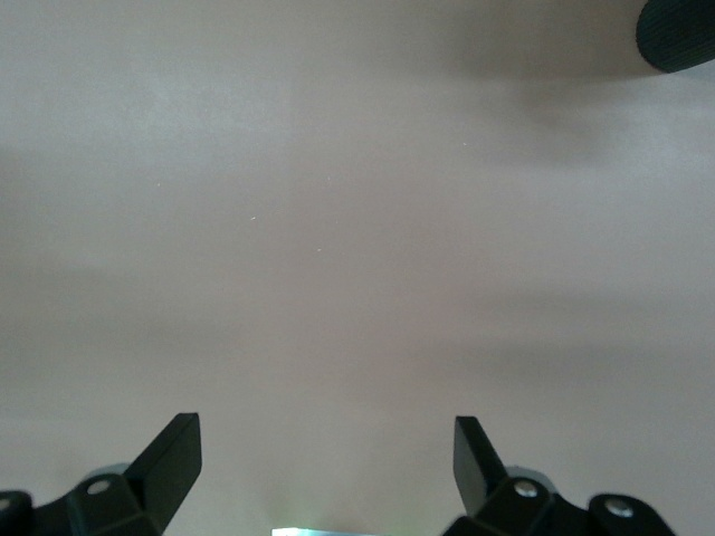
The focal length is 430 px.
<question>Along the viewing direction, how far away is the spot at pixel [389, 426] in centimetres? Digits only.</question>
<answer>61.8</answer>
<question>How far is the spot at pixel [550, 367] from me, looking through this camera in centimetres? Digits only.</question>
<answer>58.8</answer>
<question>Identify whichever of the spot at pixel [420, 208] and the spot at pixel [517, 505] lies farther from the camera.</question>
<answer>spot at pixel [420, 208]</answer>
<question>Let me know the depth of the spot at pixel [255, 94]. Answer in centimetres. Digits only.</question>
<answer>53.4</answer>
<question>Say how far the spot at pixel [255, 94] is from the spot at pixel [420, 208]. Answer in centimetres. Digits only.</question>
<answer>25.0</answer>
